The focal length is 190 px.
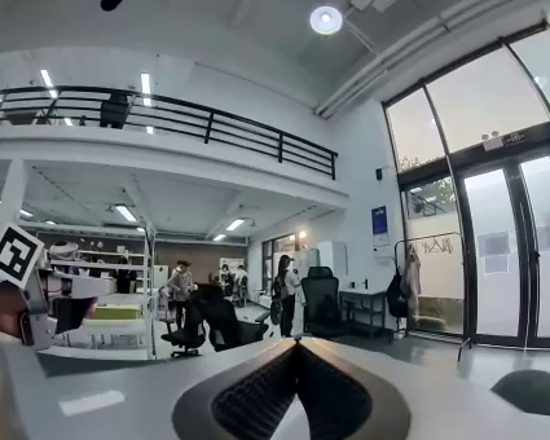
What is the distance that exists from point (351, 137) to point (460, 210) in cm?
249.0

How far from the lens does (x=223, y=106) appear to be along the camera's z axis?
10.203ft

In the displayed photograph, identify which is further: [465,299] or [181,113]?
[181,113]

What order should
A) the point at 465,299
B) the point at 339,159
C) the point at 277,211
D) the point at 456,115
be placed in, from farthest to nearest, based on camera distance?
the point at 277,211
the point at 339,159
the point at 456,115
the point at 465,299

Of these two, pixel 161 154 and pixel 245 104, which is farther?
pixel 245 104

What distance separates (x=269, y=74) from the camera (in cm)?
356.9

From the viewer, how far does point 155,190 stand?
3.420m

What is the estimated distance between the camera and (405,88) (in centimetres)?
284.2

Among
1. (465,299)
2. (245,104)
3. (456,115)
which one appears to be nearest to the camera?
(465,299)

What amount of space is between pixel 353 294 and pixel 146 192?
411.2cm

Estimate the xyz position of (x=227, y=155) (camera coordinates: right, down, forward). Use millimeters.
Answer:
(-659, -877, 2629)

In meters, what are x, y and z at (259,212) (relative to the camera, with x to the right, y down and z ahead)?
(-0.388, -0.180, 4.859)

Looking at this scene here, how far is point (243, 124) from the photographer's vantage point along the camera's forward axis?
3.189 meters

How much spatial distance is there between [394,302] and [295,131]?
11.366ft

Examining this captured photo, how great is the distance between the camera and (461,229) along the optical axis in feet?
6.156

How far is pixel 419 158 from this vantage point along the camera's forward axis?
2.565 metres

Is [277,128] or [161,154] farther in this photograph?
[277,128]

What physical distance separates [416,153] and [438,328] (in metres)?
2.716

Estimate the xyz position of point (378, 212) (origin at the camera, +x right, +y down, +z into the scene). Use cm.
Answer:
(168.2, -14.3, 292.0)

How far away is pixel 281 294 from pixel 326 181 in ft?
7.022

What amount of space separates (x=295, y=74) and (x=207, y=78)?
190.9 centimetres

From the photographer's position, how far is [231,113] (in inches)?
119.09

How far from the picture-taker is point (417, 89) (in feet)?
8.632
